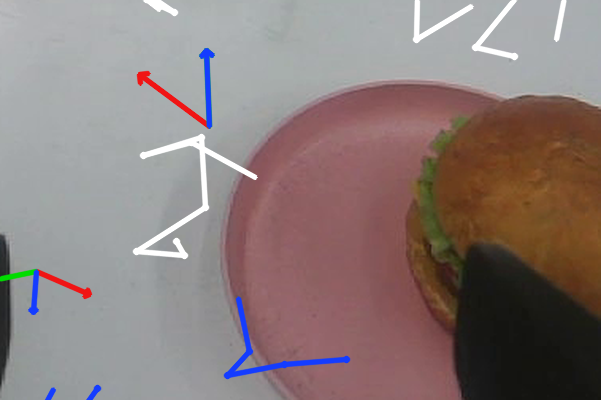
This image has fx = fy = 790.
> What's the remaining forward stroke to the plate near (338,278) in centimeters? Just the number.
22.9
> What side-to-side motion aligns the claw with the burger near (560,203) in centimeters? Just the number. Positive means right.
12.9
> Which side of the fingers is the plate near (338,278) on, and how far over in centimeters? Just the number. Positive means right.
5.1
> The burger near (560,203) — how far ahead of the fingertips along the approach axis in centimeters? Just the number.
17.3
